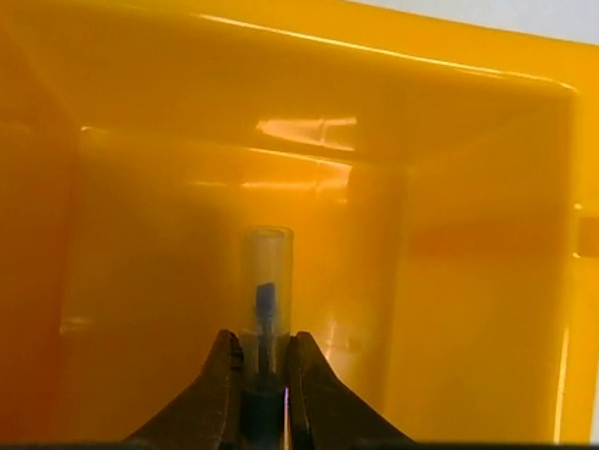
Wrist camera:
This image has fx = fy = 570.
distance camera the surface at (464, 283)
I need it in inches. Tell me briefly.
Its depth is about 5.0 inches.

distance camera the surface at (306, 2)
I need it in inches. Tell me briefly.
Its depth is about 3.6 inches.

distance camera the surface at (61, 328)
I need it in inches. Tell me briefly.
Its depth is about 5.8 inches.

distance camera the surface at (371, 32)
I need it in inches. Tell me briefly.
Its depth is about 3.7 inches.

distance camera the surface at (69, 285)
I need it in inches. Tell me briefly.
Its depth is about 5.8 inches.

